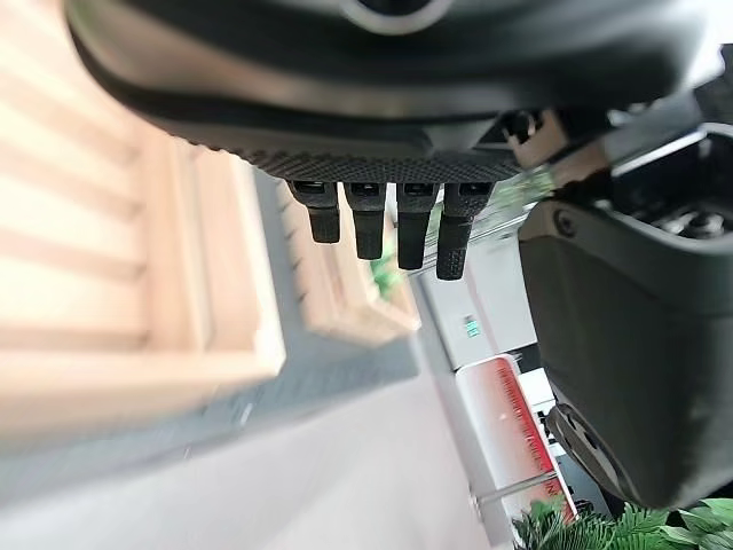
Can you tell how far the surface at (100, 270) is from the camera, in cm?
31.6
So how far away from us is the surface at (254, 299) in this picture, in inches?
12.3
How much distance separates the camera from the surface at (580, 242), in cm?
6.6
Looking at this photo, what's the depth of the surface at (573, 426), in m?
0.093
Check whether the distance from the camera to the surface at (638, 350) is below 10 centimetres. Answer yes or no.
Yes.
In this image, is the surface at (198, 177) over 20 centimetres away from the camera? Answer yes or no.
Yes.
